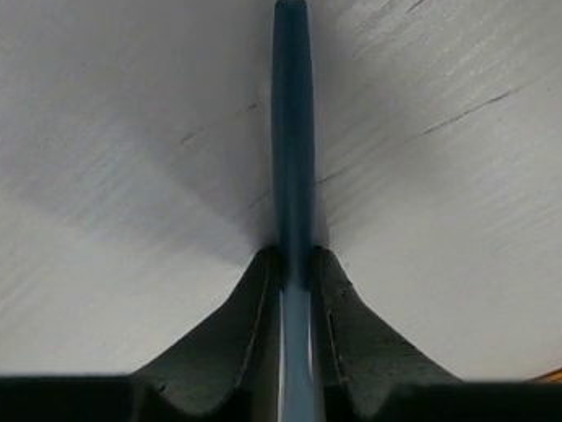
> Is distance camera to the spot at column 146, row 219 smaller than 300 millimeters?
Yes
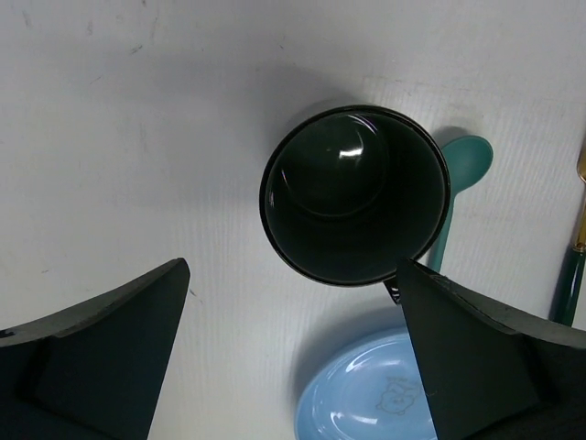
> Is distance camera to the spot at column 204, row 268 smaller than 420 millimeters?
Yes
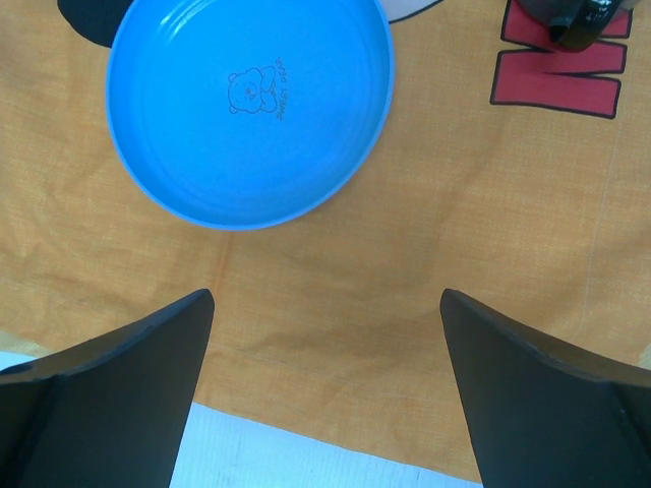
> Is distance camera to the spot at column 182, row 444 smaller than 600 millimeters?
Yes
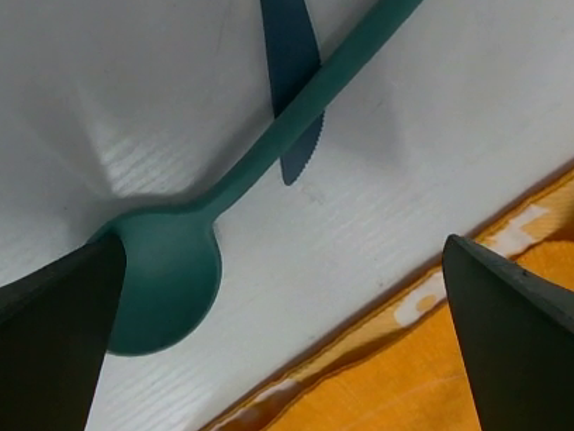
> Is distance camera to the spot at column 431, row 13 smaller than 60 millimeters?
No
